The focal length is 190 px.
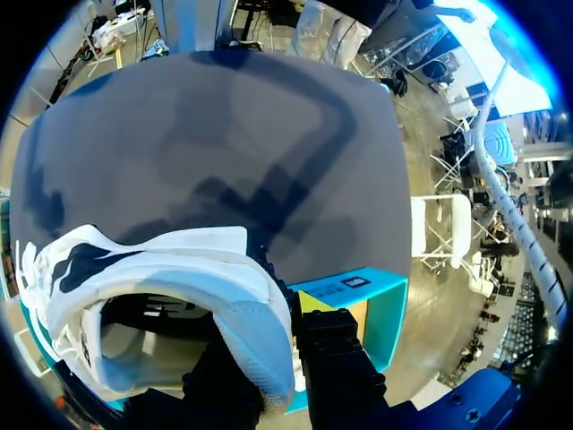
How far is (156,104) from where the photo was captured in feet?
1.016

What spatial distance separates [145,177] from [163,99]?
0.197m

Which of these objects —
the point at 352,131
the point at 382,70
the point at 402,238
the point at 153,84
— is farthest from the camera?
the point at 382,70

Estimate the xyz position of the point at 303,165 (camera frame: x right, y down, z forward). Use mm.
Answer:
(42, -126, 426)

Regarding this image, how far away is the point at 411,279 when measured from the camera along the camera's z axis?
175.8 cm

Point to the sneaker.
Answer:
(161,269)

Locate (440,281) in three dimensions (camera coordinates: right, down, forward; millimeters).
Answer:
(2359, 945, 2040)

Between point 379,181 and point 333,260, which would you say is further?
point 379,181

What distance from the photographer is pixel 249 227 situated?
1.275ft

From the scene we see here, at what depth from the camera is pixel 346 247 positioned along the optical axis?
1.528ft

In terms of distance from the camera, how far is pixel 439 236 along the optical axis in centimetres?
179.9

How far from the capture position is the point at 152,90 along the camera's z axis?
0.301 meters

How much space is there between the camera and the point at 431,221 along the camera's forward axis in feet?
5.997

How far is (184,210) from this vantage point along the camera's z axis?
346 millimetres

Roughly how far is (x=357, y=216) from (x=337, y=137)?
0.217 m

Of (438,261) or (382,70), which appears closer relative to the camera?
(382,70)

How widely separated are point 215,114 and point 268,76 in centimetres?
18.4

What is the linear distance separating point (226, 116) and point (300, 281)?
0.419 m
